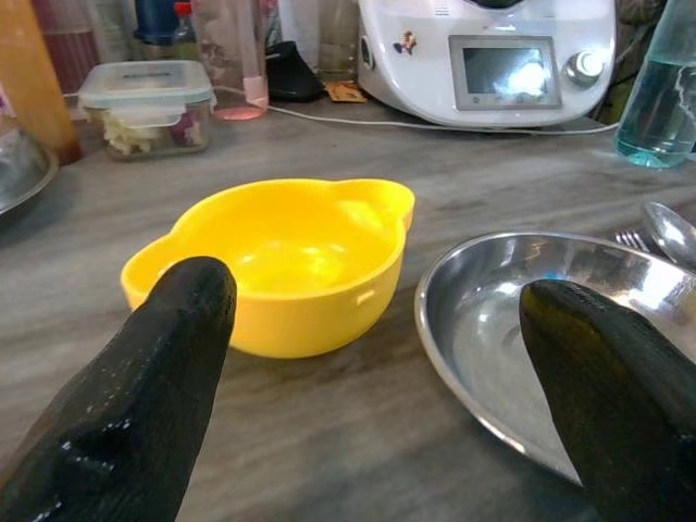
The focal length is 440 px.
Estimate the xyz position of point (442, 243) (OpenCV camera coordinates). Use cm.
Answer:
(6.2, -1.2, 30.7)

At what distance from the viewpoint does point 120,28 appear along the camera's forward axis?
0.562 m

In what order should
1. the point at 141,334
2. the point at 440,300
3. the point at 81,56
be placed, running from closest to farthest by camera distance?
1. the point at 141,334
2. the point at 440,300
3. the point at 81,56

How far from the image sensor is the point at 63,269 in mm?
273

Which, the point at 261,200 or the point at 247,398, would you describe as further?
the point at 261,200

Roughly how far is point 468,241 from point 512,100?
0.307 m

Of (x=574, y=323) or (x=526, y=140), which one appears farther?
(x=526, y=140)

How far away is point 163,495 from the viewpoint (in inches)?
2.58

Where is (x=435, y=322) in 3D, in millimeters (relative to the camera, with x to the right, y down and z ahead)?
(39, 29, 207)

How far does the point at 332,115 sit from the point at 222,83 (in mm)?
134

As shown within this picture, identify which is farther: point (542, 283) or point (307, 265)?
point (307, 265)

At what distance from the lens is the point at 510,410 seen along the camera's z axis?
0.190 m

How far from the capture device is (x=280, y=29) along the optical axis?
1.922 feet

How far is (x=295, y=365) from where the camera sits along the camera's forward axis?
0.697 ft

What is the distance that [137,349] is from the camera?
0.214 feet

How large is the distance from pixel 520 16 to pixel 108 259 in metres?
0.490

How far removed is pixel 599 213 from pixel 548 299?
0.311m

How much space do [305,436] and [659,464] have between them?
144mm

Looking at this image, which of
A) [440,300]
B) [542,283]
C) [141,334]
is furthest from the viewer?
[440,300]

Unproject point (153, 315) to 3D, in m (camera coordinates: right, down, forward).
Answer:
(-0.033, 0.009, 0.073)

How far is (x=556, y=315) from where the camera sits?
0.087m

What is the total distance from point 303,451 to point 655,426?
141 millimetres

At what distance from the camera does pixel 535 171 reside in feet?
1.389
